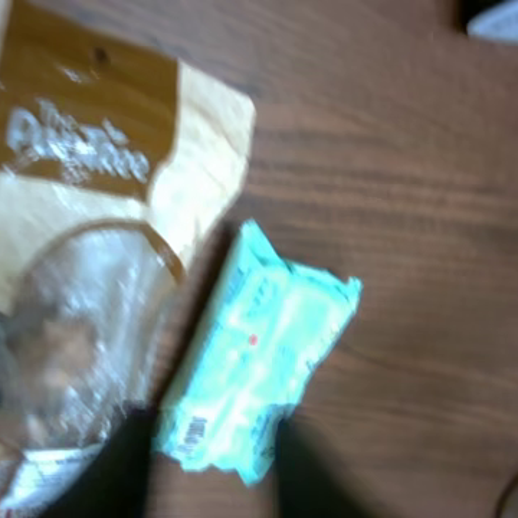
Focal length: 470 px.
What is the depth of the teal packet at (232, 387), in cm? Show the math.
Real size ≈ 12.2 cm
Edges: (188, 469), (300, 265)
Size in the image = √((300 − 188)² + (469 − 265)²) = 233 px
Distance from the camera = focal length × real size ÷ size in the image = 470 × 12.2 ÷ 233 = 24.6 cm
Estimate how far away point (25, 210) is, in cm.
16.4
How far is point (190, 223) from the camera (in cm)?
21.0
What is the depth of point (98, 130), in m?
0.169
